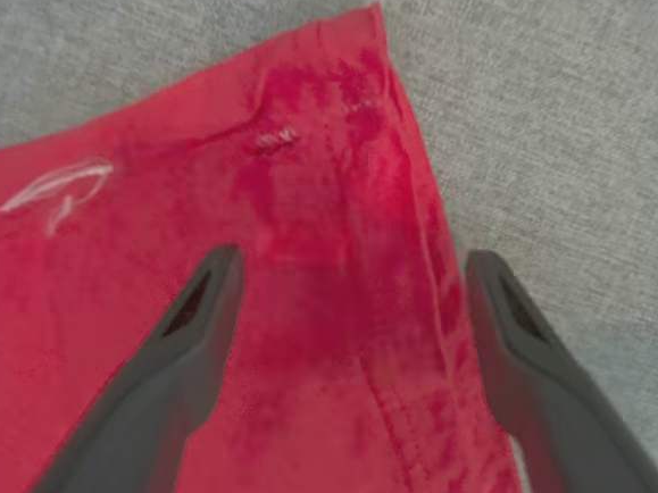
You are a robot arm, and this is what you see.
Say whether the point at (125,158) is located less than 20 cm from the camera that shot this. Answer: yes
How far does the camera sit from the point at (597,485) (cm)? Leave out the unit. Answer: 6.4
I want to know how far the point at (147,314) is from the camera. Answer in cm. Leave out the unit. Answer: 13.3
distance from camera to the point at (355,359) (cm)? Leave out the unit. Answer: 13.7
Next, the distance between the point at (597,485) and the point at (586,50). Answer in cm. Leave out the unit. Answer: 9.6
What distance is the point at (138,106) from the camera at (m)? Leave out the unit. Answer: 0.123
